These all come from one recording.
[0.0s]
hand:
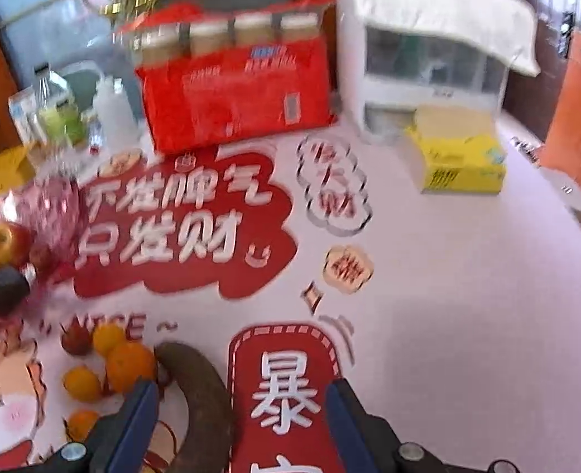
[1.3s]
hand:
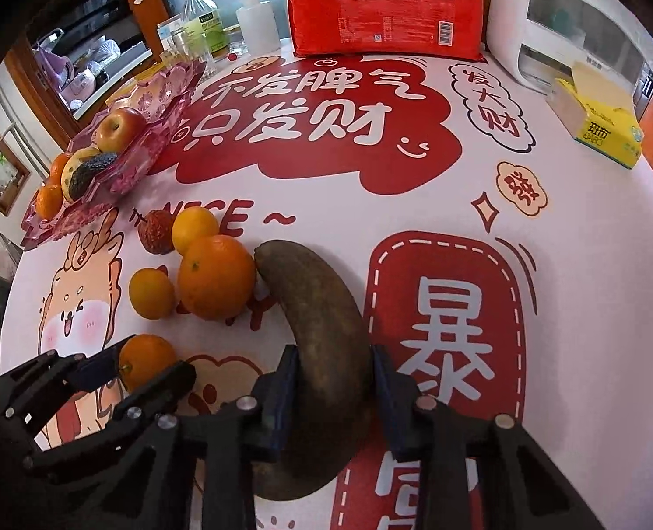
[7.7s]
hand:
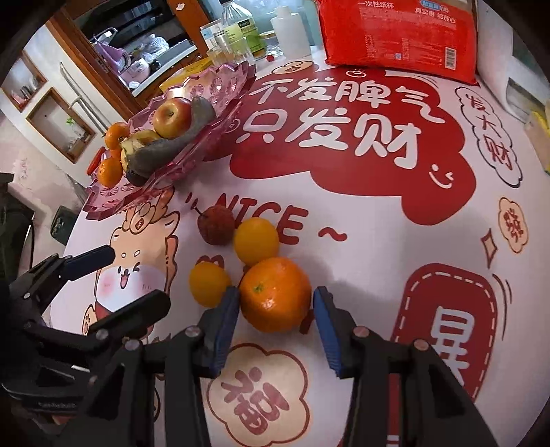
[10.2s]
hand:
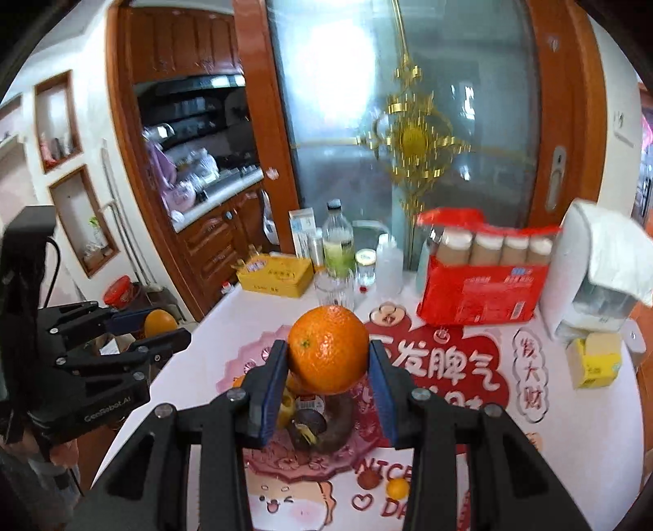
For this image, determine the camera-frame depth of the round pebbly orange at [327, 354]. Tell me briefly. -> Roughly 0.11 meters from the viewpoint.
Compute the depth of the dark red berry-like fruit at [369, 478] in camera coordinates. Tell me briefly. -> About 0.27 meters from the camera.
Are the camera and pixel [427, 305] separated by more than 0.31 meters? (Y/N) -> Y
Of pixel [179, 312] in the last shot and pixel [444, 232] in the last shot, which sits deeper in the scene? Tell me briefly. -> Pixel [179, 312] in the last shot lies farther out.
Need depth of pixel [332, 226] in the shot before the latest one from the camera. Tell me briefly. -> About 0.15 meters.
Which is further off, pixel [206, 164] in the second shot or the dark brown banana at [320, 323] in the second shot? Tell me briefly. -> The farther one is pixel [206, 164] in the second shot.
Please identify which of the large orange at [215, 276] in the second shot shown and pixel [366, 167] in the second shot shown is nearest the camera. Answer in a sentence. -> The large orange at [215, 276] in the second shot shown is in front.
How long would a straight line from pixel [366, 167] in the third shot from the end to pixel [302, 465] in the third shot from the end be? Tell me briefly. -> approx 0.18 meters
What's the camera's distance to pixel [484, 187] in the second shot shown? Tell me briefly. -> I'd say 0.16 meters.
